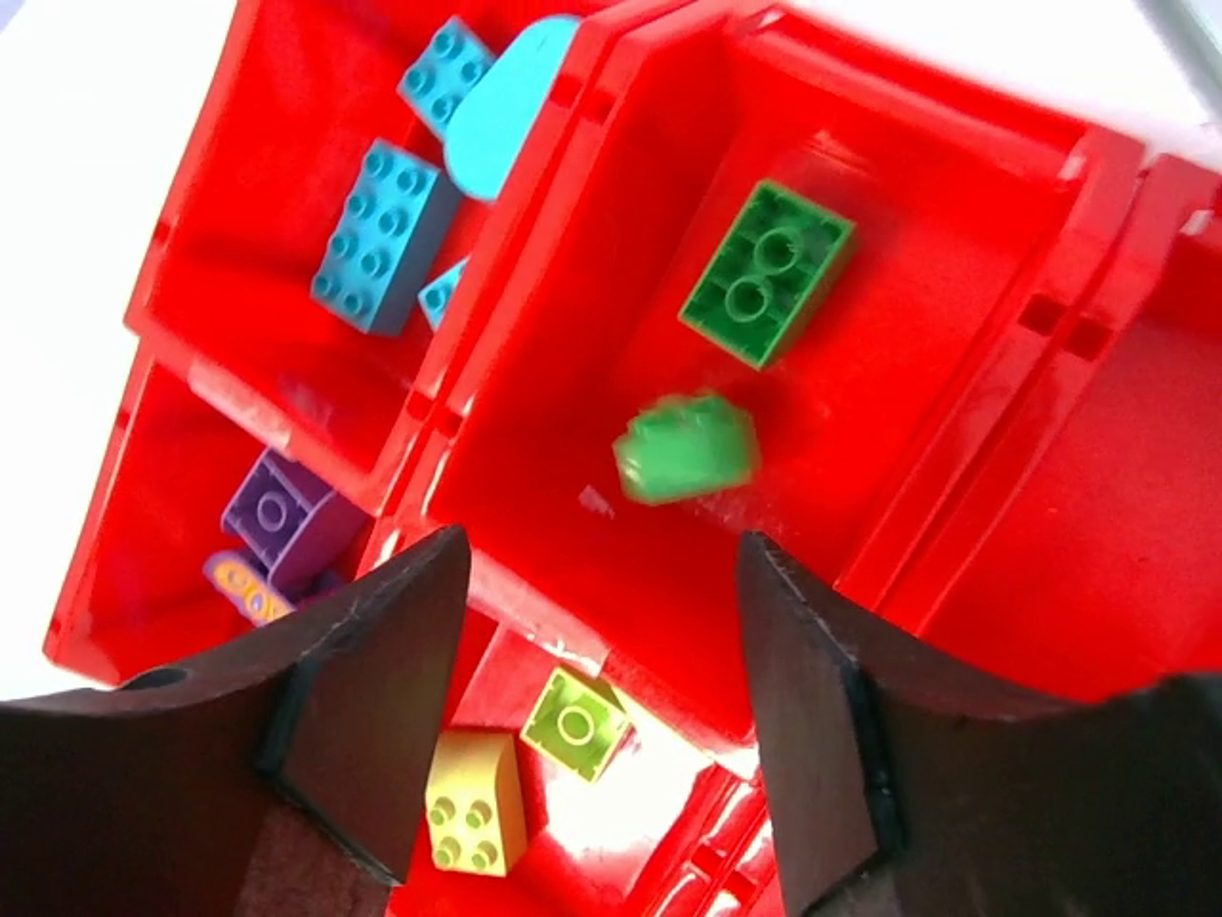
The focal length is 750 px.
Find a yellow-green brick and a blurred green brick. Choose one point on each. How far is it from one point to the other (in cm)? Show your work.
Yellow-green brick: at (577, 723), depth ≈ 25.8 cm
Blurred green brick: at (688, 449), depth ≈ 21.4 cm
Difference in the image plane ≈ 10.0 cm
Depth difference = 25.8 - 21.4 = 4.4 cm
Straight-line distance = √(difference in the image plane² + depth difference²) = √(10.0² + 4.4²) = 10.9 cm
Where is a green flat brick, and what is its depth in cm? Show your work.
Pixel: (768, 272)
Edges: (725, 348), (813, 203)
Size in pixels = √((813 - 725)² + (348 - 203)²) = 170 px
Physical size ≈ 4.8 cm
Distance from the camera = focal length × physical size / size in pixels = 750 × 4.8 / 170 = 21.2 cm
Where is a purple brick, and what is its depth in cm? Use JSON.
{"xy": [287, 512], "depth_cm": 27.0}
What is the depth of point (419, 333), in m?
0.28
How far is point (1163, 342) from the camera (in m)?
0.20
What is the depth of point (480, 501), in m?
0.21
